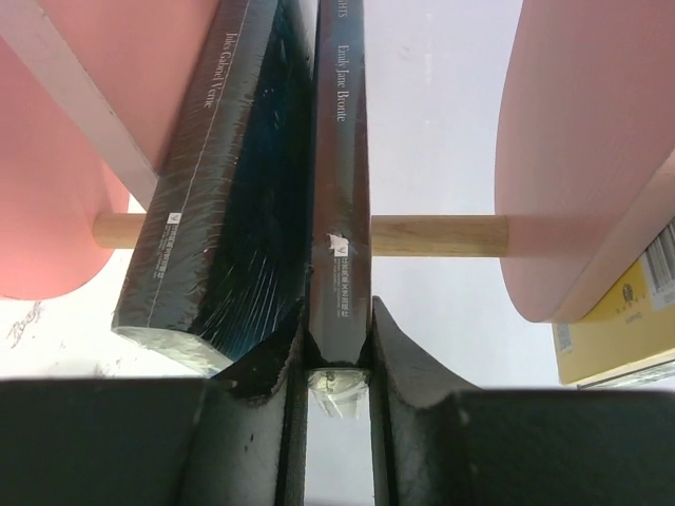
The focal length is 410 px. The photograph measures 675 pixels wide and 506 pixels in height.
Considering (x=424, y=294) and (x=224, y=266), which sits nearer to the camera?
(x=224, y=266)

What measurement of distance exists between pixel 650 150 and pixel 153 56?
0.502 ft

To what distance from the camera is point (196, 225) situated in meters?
0.121

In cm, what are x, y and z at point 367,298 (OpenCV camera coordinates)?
(0.6, 1.2, 11.2)

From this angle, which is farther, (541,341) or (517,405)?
(541,341)

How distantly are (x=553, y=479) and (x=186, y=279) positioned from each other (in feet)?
0.335

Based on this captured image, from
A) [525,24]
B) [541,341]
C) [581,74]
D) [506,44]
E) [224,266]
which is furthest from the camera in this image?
[541,341]

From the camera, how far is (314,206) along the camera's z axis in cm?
12.2

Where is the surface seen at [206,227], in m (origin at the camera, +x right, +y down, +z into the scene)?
(-0.040, -0.008, 0.120)

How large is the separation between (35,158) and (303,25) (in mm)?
209

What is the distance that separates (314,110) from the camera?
13.6cm

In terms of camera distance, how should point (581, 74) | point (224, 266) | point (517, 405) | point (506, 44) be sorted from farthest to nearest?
point (506, 44) > point (581, 74) > point (224, 266) > point (517, 405)

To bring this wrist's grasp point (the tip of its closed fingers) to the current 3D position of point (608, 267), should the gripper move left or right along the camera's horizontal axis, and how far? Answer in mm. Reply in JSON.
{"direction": "right", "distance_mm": 104}

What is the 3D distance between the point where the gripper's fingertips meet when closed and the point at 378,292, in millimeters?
498

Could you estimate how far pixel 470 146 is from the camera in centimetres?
55.6

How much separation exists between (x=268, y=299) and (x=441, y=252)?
17.2cm

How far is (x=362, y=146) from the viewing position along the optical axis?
130mm

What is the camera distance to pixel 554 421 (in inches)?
1.26

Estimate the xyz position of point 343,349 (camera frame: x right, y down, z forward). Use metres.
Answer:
(0.000, 0.025, 0.109)

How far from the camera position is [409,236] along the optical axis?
0.959ft

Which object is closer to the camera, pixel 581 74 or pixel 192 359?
pixel 192 359

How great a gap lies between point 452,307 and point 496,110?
0.289 metres

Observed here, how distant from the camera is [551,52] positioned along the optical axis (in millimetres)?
200

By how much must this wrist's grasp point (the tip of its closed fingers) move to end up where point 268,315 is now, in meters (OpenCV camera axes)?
(-0.026, 0.004, 0.002)

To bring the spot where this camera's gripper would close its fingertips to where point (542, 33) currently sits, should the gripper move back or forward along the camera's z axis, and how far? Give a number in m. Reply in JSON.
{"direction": "forward", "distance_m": 0.064}

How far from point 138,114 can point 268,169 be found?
4.6cm

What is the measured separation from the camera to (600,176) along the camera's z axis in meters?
0.148
